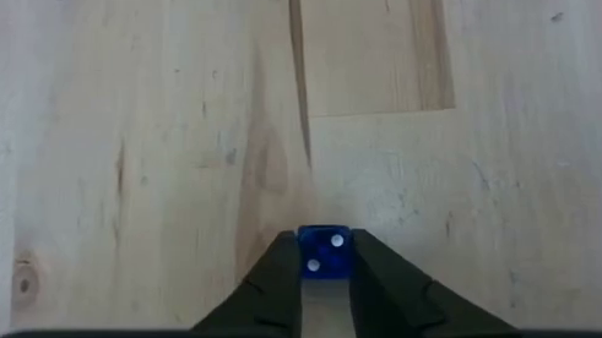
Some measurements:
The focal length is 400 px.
The distance separating the spot at pixel (468,294) and the tiny blue die located at (321,254) is roughly 1.6 in.
The camera sees the spot at pixel (406,98) at a depth of 4.6 in.
In camera coordinates, the tiny blue die located at (321,254) has a depth of 4.1 in.
